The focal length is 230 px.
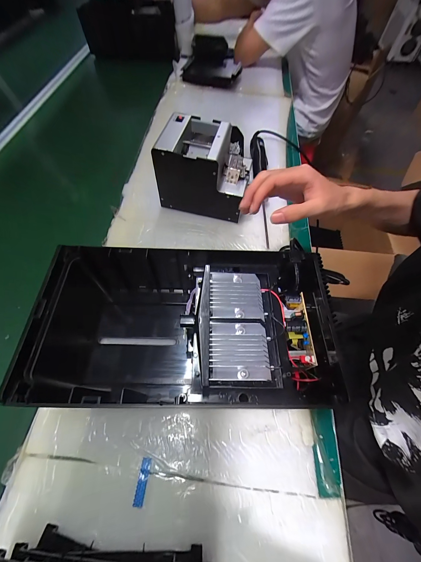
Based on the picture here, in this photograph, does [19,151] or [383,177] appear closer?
[19,151]

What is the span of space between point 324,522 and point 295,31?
1.259 meters

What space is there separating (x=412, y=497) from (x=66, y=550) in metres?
0.364

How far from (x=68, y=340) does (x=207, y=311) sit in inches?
9.71

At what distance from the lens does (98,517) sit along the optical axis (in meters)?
0.278

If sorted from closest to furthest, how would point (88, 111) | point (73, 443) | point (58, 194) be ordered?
1. point (73, 443)
2. point (88, 111)
3. point (58, 194)

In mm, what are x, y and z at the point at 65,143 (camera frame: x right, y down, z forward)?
(-680, -644, 1091)

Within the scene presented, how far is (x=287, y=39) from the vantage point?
2.627 ft

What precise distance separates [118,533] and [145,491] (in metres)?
0.044

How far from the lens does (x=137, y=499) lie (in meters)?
0.291

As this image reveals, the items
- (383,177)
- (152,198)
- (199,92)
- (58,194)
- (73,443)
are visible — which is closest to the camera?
(73,443)

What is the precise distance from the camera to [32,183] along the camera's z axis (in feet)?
4.052

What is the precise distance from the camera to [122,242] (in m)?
0.480

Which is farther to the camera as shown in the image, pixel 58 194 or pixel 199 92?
pixel 58 194

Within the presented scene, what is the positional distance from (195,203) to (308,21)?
836 mm

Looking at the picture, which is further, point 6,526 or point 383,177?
point 383,177

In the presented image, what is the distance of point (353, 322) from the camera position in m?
0.437

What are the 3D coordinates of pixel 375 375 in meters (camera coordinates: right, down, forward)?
(0.227, 0.130, 0.320)

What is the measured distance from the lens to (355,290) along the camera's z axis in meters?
0.949

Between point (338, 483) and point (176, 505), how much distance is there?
0.708ft

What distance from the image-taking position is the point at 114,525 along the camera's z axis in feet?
0.905

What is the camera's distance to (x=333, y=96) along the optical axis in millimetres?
989

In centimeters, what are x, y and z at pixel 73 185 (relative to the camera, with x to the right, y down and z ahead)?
(-79.2, -55.1, 135.0)
